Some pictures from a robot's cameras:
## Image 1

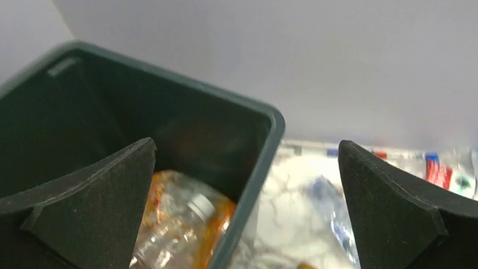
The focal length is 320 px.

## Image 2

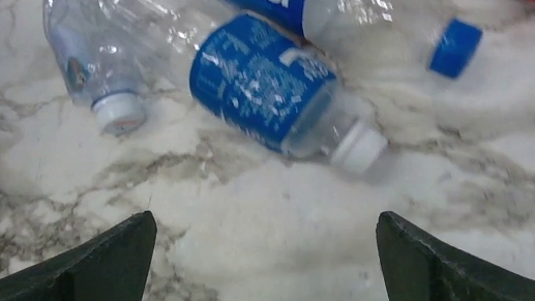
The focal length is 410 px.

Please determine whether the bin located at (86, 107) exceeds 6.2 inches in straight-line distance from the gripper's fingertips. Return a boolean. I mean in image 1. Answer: true
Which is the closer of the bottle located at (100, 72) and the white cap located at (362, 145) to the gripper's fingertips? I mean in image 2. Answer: the white cap
